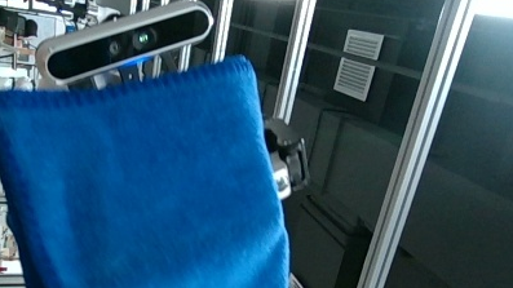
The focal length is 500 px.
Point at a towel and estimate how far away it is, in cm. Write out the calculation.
Pixel: (145, 209)
Edge pixels: (25, 276), (266, 152)
Size in pixels = √((266 - 25)² + (276 - 152)²) = 271 px
True size ≈ 9.1 cm
Depth = focal length · true size / size in pixels = 500 · 9.1 / 271 = 16.8 cm
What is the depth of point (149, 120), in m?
0.160
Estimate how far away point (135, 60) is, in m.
0.259
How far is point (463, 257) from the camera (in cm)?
226.0
